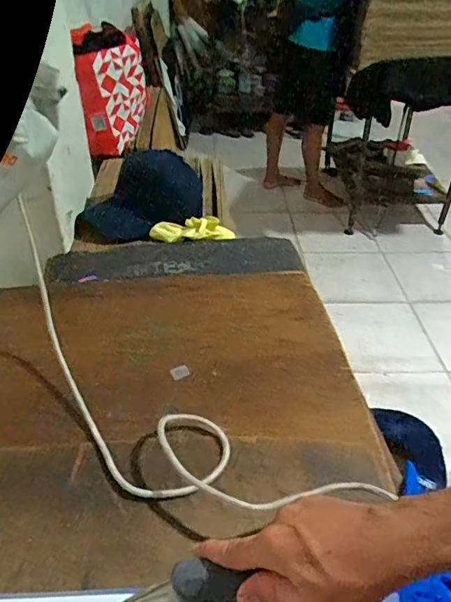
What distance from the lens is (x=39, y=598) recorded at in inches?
17.61

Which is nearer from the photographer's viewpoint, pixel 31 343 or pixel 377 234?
pixel 31 343

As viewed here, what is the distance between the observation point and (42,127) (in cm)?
42.5

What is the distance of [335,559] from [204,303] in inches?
19.60

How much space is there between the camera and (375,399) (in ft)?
5.098

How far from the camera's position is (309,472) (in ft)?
1.810

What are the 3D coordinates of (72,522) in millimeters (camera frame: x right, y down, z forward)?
(-159, 230, 500)

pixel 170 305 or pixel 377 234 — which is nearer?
pixel 170 305

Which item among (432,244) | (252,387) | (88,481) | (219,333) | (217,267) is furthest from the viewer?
(432,244)

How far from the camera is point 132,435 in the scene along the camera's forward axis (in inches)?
23.06

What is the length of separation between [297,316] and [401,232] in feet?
7.035

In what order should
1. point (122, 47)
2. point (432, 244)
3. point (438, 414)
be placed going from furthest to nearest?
point (432, 244) > point (438, 414) > point (122, 47)

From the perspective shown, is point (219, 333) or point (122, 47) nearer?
point (219, 333)

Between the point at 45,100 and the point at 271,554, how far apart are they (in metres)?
0.415

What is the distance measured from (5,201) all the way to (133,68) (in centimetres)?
93.9

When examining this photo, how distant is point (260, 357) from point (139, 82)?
91.8 cm

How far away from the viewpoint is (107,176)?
45.20 inches

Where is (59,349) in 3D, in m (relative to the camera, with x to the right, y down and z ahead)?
(-0.223, 0.065, 0.647)

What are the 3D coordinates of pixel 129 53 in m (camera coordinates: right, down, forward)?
(-0.238, -0.613, 1.190)

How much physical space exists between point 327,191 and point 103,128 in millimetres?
1799

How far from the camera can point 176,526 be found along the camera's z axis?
499mm

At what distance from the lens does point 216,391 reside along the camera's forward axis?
640 mm

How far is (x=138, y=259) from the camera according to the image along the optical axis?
854 mm
